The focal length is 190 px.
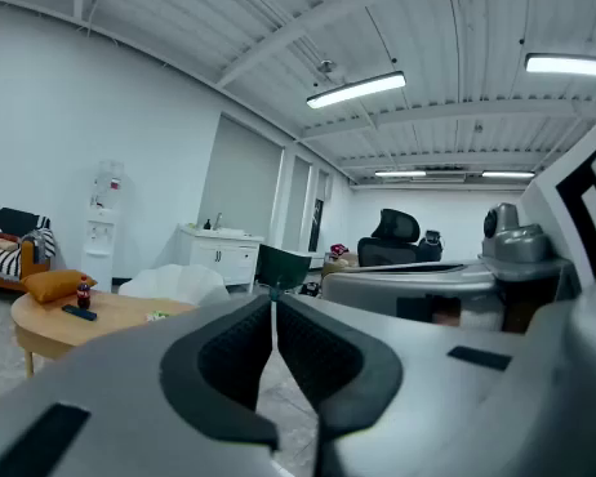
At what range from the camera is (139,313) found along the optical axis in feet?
2.46

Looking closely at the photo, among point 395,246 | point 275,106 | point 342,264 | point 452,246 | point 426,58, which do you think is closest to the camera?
point 395,246

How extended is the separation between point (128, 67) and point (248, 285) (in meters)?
3.08

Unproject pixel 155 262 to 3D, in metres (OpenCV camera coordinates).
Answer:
(-1.628, 0.335, 1.938)

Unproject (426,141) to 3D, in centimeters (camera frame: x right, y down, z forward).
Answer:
(244.2, -169.1, 305.9)

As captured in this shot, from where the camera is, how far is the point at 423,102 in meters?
2.05

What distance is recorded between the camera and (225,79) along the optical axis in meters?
1.77

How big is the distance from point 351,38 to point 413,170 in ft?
11.73

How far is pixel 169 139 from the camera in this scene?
1.77 meters

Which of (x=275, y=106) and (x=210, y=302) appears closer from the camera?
(x=210, y=302)

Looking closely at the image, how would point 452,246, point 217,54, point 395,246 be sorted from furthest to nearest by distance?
point 452,246 > point 217,54 > point 395,246

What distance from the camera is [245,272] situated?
2501 mm

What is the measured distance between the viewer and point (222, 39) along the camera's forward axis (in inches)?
51.44

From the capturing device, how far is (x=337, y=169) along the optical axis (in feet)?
15.55

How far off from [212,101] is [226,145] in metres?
0.66

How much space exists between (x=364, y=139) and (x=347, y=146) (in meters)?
0.47

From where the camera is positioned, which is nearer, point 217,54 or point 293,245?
point 217,54

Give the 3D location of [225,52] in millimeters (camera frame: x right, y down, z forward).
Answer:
(-782, -2098, 1497)

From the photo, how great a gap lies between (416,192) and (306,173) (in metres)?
2.84

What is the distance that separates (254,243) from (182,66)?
7.922 feet

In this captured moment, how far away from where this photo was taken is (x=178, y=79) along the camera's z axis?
1.62 meters

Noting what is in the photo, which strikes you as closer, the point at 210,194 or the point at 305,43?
the point at 305,43

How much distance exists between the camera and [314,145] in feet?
12.34
